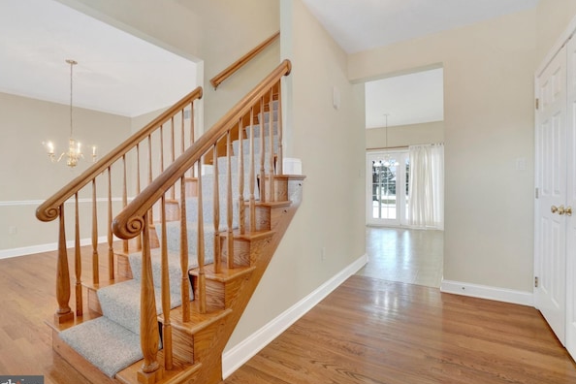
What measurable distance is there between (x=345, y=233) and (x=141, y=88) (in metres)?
3.99

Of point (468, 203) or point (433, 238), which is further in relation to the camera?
point (433, 238)

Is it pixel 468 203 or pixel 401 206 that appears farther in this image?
pixel 401 206

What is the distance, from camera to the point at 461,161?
2740mm

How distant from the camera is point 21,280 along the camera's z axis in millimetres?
3239

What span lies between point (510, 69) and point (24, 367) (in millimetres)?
4322

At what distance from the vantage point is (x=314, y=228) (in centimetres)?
253

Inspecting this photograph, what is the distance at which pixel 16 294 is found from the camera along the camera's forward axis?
9.23 feet

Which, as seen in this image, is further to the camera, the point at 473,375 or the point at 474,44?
the point at 474,44

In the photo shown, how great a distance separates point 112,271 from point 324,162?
1.96 metres

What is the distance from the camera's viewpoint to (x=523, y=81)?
8.18 ft

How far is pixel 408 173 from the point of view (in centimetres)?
718

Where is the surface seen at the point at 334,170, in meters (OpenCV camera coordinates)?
(0.48, -0.23, 2.90)

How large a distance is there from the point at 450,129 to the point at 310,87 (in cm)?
149

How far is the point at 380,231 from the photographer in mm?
6735

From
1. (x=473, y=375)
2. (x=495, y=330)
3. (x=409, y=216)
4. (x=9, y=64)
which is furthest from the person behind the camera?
(x=409, y=216)

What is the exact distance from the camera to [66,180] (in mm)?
5087

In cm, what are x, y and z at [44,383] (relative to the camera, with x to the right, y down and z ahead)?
(-136, 107, 155)

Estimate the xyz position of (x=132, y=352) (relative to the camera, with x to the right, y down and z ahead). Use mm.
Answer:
(-815, 840, 1462)

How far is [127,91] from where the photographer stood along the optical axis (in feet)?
15.3

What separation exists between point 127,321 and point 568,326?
2683 mm

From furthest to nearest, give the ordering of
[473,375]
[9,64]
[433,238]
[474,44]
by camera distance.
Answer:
[433,238], [9,64], [474,44], [473,375]

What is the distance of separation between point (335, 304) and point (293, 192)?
1.16 meters
